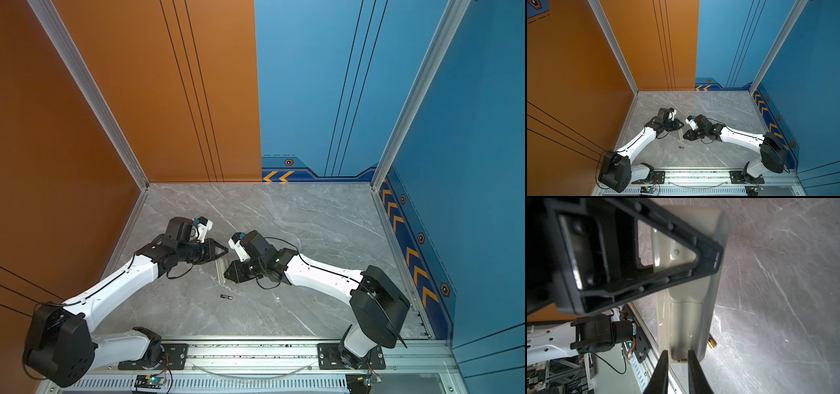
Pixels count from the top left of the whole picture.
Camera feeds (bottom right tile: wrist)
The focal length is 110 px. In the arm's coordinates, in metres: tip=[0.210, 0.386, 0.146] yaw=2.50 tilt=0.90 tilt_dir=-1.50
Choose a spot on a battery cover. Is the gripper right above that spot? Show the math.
Battery cover: at (686, 330)
Going straight down, the gripper lands at: (678, 355)
Offset right in the image ~ 0.011 m
Offset up in the image ~ 0.021 m
Image right, in the arm's axes = (cos(yaw), sin(yaw)) = (cos(2.50), sin(2.50)) = (-0.801, 0.598)
Image up, in the arm's axes = (-sin(yaw), cos(yaw)) = (-0.598, -0.801)
Move = offset right * image right + offset up * image up = 0.011 * (-0.801, 0.598) + 0.021 * (-0.598, -0.801) = (-0.021, -0.010) m
Goal = tip + move = (0.210, 0.386) + (-0.021, -0.010) = (0.189, 0.376) m
Length of the move = sqrt((-0.021)**2 + (-0.010)**2) = 0.023 m
Lined up (within 0.02 m)? 0.023 >= 0.02, so no
